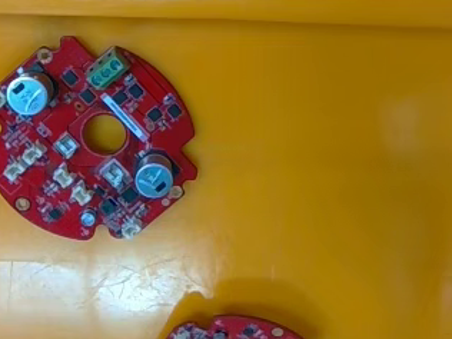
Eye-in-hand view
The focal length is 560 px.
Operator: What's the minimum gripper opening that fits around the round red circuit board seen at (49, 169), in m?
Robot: 0.09 meters
